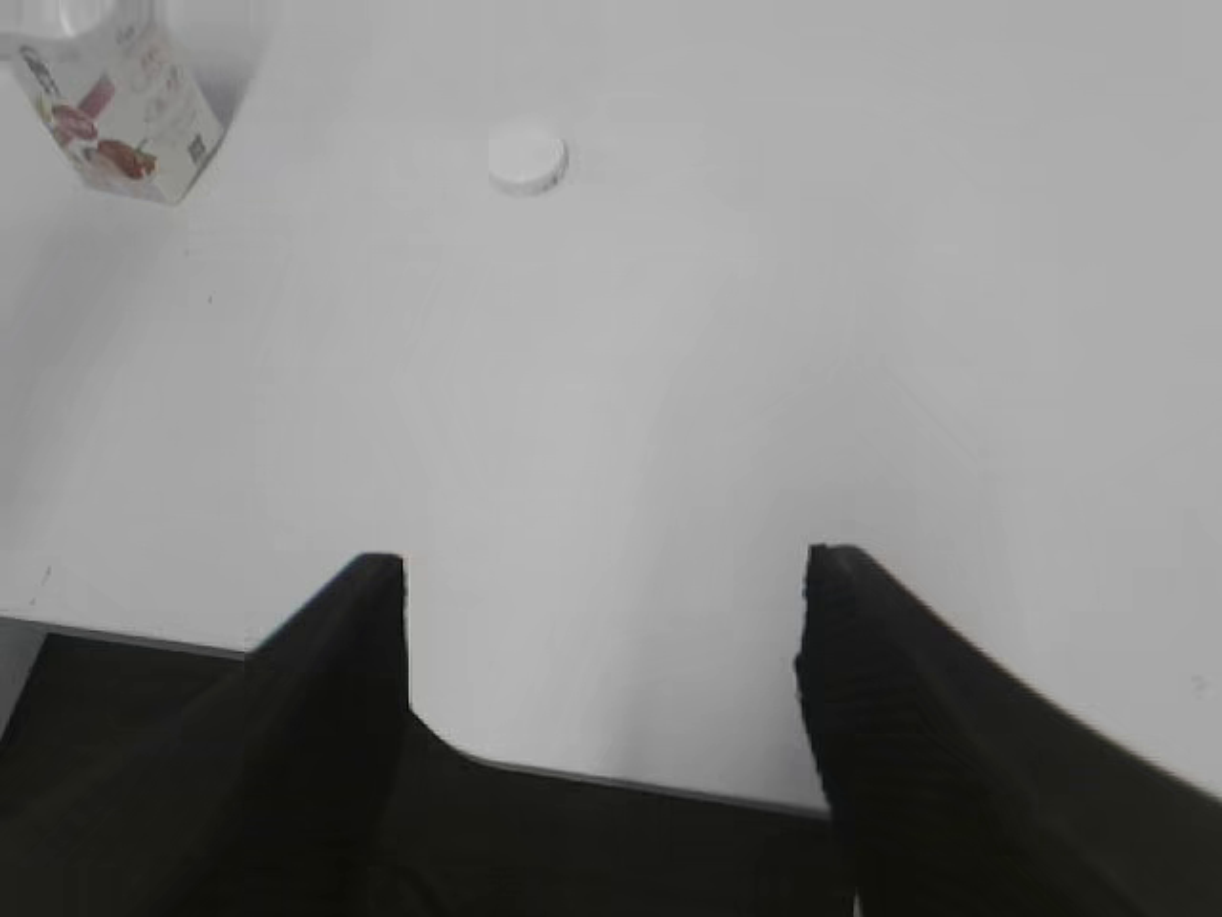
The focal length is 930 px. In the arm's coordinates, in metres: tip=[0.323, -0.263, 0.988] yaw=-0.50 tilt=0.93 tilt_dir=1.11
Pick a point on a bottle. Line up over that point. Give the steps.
Bottle: at (104, 75)
Going straight down, the gripper lands at: (634, 819)
Error right in the picture ≈ -0.212 m
Error up in the picture ≈ 0.285 m
Picture right, in the arm's axes = (cos(yaw), sin(yaw)) = (cos(-0.50), sin(-0.50)) = (0.878, -0.479)
Picture up, in the arm's axes = (-sin(yaw), cos(yaw)) = (0.479, 0.878)
Move = error right × picture right + error up × picture up = -0.212 × (0.878, -0.479) + 0.285 × (0.479, 0.878) = (-0.050, 0.352) m
Target = tip + move = (0.323, -0.263) + (-0.050, 0.352) = (0.273, 0.089) m
Distance to move = √((-0.050)² + 0.352²) = 0.356 m
Lined up already (within 0.02 m)? 0.356 ≥ 0.02, so no
